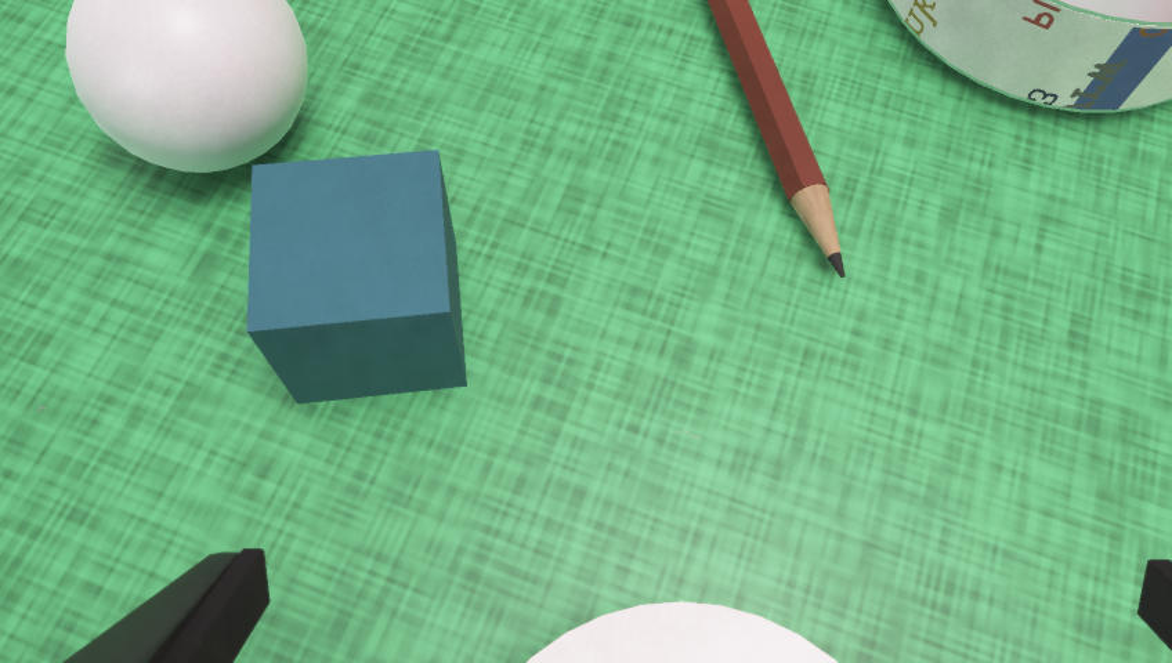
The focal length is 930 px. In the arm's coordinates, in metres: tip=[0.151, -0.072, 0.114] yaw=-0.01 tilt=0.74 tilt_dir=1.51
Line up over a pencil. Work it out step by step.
Pencil: at (778, 123)
Spot straight below the gripper: (659, 633)
Offset right in the image ~ 0.028 m
Offset up in the image ~ 0.104 m
Image right, in the arm's axes = (cos(yaw), sin(yaw)) = (cos(-0.01), sin(-0.01)) = (1.000, -0.010)
Image up, in the arm's axes = (-sin(yaw), cos(yaw)) = (0.010, 1.000)
Move = offset right * image right + offset up * image up = 0.028 * (1.000, -0.010) + 0.104 * (0.010, 1.000) = (0.029, 0.104) m
Target = tip + move = (0.151, -0.072) + (0.029, 0.104) = (0.180, 0.032) m
Length of the move = sqrt(0.029**2 + 0.104**2) = 0.108 m
Already lined up (within 0.02 m)? 0.108 >= 0.02, so no
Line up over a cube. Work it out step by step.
Cube: at (355, 276)
Spot straight below the gripper: (659, 633)
Offset right in the image ~ -0.049 m
Offset up in the image ~ 0.053 m
Image right, in the arm's axes = (cos(yaw), sin(yaw)) = (cos(-0.01), sin(-0.01)) = (1.000, -0.010)
Image up, in the arm's axes = (-sin(yaw), cos(yaw)) = (0.010, 1.000)
Move = offset right * image right + offset up * image up = -0.049 * (1.000, -0.010) + 0.053 * (0.010, 1.000) = (-0.048, 0.053) m
Target = tip + move = (0.151, -0.072) + (-0.048, 0.053) = (0.103, -0.019) m
Length of the move = sqrt((-0.048)**2 + 0.053**2) = 0.072 m
Already lined up (within 0.02 m)? 0.072 >= 0.02, so no
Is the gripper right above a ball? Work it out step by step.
Ball: at (190, 76)
Spot straight below the gripper: (659, 633)
Offset right in the image ~ -0.081 m
Offset up in the image ~ 0.089 m
Image right, in the arm's axes = (cos(yaw), sin(yaw)) = (cos(-0.01), sin(-0.01)) = (1.000, -0.010)
Image up, in the arm's axes = (-sin(yaw), cos(yaw)) = (0.010, 1.000)
Move = offset right * image right + offset up * image up = -0.081 * (1.000, -0.010) + 0.089 * (0.010, 1.000) = (-0.080, 0.090) m
Target = tip + move = (0.151, -0.072) + (-0.080, 0.090) = (0.071, 0.018) m
Length of the move = sqrt((-0.080)**2 + 0.090**2) = 0.120 m
Lined up (within 0.02 m)? 0.120 >= 0.02, so no
